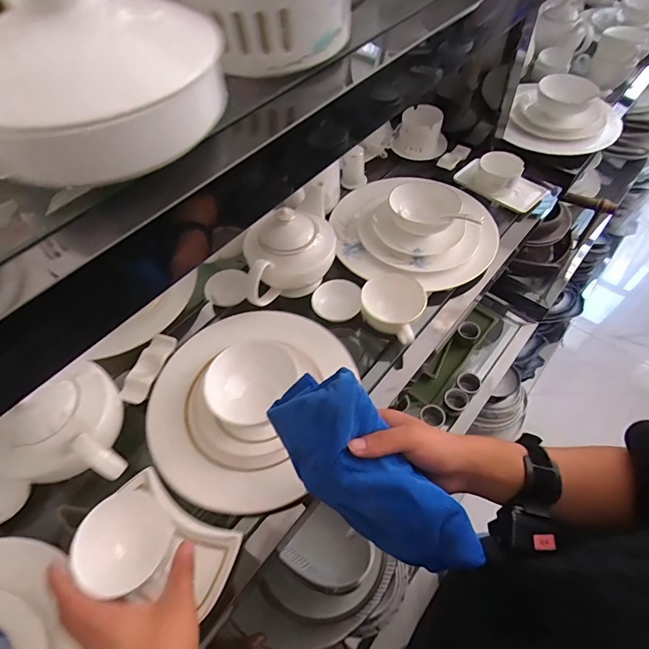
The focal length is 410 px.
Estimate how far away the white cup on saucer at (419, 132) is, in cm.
80.3
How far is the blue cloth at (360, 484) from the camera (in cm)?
36.0
